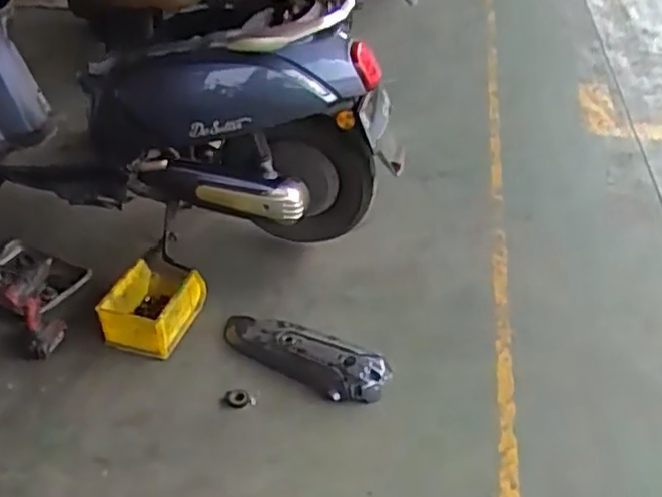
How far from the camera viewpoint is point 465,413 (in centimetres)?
172.0

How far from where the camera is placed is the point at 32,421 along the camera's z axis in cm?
172.0

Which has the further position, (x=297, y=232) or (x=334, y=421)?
(x=297, y=232)

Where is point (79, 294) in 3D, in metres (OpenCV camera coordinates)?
(-0.750, 0.136, 2.029)

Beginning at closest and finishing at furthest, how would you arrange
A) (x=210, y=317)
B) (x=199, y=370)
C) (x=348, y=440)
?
(x=348, y=440) < (x=199, y=370) < (x=210, y=317)

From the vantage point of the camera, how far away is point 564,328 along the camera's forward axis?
6.267ft

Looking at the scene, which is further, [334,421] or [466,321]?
[466,321]

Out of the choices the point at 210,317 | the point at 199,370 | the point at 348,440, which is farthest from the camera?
the point at 210,317

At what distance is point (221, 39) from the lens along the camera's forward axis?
1756 mm

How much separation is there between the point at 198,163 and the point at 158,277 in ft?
1.174

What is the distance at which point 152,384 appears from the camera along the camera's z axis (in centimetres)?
180.5

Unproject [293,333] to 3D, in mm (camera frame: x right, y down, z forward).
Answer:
(-101, 230, 1862)

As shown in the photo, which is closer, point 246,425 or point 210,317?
point 246,425

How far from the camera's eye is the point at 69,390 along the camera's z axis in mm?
1785

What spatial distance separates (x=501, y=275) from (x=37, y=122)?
1.567 metres

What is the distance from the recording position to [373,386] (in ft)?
5.663

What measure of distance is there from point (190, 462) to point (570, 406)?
952 mm

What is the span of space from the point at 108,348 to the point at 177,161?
56.4 cm

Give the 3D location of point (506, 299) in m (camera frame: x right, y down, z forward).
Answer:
(0.498, 0.144, 1.960)

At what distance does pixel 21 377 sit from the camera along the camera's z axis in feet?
5.972

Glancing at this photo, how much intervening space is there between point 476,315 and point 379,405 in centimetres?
42.2

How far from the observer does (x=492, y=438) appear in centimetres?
166.0

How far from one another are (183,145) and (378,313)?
741mm
